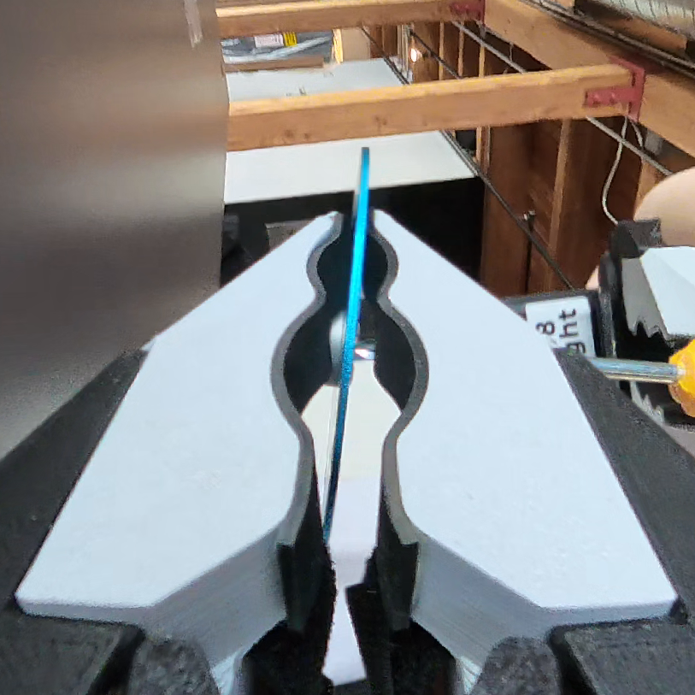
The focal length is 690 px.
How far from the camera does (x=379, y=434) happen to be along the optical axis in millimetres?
1356

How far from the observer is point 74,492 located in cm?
7.8

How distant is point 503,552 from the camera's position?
0.232 ft

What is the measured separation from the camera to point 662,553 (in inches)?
2.77

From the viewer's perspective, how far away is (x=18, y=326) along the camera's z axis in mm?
143

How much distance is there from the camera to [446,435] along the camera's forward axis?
83 mm

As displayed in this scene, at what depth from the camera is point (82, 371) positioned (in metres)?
0.184

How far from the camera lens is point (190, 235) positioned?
1.393 ft

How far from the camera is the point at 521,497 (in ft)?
0.249

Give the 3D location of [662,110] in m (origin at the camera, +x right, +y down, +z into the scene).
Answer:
(1.347, -1.022, 2.829)

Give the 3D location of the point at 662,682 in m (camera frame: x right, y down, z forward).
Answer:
(0.027, 0.028, 0.061)
